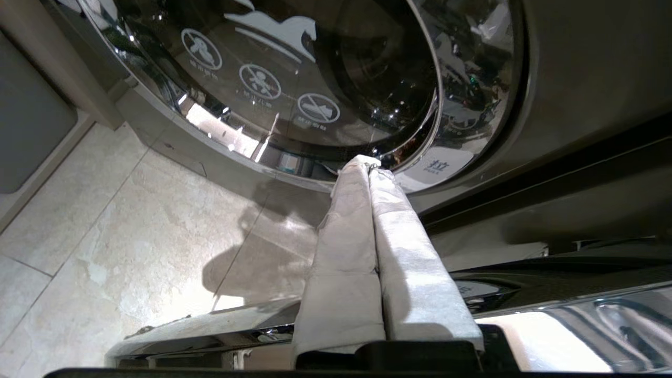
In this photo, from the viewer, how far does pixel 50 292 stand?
811 millimetres

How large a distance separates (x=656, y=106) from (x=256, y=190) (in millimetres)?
701

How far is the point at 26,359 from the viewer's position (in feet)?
2.496

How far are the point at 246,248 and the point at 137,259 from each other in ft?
0.893

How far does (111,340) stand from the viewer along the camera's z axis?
810 millimetres

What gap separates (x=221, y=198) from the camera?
97.0 cm

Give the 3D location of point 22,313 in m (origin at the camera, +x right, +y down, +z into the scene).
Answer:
(-0.714, 0.281, 0.786)

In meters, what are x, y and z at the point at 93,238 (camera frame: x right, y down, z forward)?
(-0.612, 0.120, 0.870)

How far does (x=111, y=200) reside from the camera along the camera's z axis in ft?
2.977

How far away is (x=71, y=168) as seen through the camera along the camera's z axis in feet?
2.988

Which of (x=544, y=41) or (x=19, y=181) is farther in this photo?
(x=19, y=181)

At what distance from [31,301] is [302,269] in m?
0.637

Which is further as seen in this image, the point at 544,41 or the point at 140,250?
the point at 140,250

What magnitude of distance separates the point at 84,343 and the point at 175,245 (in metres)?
0.289

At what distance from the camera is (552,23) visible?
0.212 metres

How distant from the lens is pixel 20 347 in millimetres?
765

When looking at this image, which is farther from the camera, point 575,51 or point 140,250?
point 140,250

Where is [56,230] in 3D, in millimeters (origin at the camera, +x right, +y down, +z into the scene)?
(-693, 100, 856)

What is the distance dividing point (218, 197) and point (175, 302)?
0.294m

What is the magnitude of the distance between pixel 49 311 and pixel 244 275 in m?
0.446

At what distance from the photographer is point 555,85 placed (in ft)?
0.830
